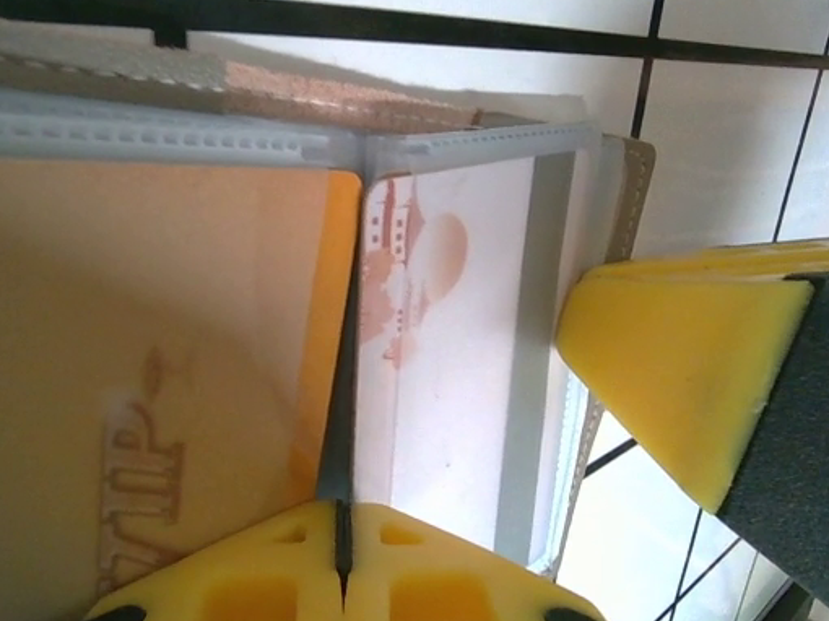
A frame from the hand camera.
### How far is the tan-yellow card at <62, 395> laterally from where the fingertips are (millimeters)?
Left 27 mm

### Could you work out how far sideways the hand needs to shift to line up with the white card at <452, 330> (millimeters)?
Right 16 mm

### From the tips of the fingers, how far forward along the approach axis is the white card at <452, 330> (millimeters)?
About 15 mm

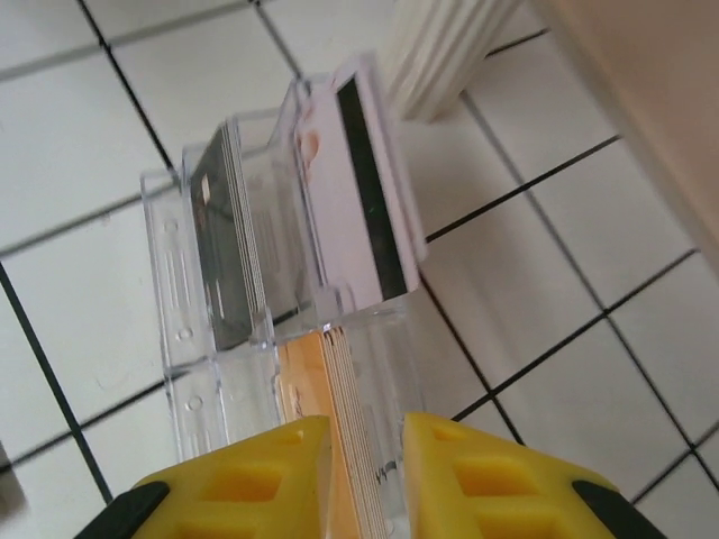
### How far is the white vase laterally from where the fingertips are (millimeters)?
Right 44 mm

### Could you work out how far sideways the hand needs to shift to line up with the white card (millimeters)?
Left 2 mm

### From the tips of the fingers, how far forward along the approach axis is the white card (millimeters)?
About 94 mm

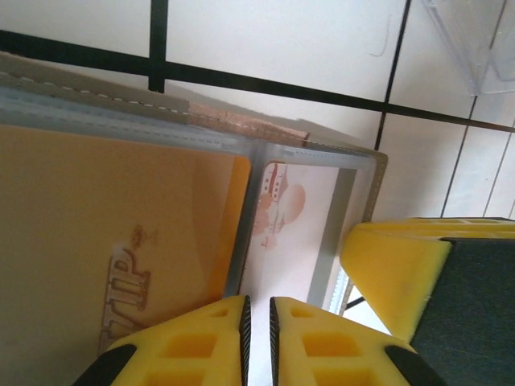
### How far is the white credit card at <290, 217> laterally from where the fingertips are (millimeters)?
Right 10 mm

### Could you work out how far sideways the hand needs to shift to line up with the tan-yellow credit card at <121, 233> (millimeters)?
Left 30 mm

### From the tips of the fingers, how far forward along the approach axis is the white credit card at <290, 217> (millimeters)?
About 21 mm

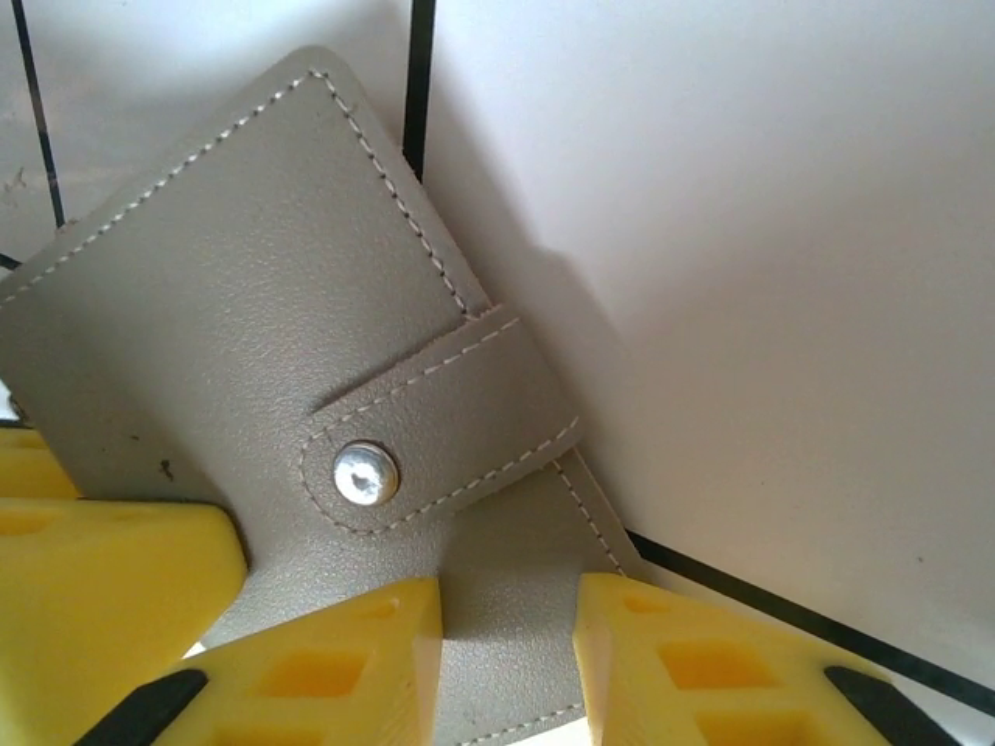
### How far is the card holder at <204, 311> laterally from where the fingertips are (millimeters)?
Left 46 mm

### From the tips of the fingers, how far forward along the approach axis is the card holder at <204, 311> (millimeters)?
About 18 mm

